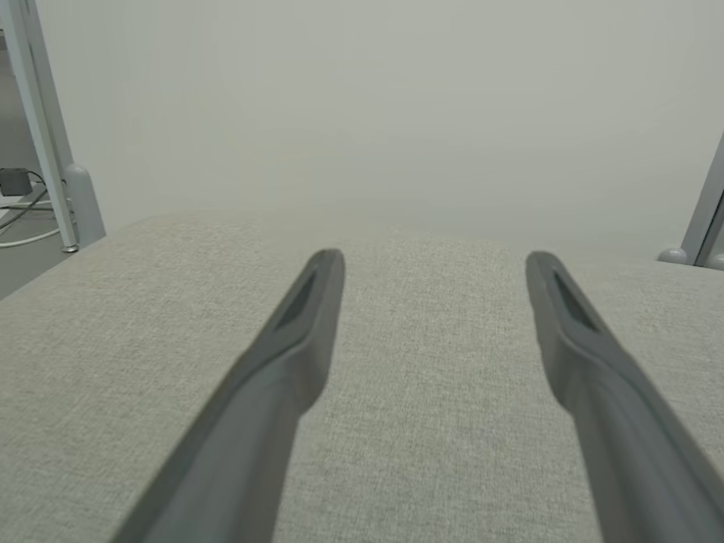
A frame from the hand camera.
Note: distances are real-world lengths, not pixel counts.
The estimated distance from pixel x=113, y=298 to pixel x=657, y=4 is 63 centimetres.
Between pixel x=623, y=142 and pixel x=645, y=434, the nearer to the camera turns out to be pixel x=645, y=434.
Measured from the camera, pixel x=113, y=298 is 36 centimetres away.
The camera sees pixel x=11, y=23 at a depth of 79 centimetres.
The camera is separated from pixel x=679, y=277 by 36 centimetres.
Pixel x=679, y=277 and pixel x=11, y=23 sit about 98 centimetres from each other.
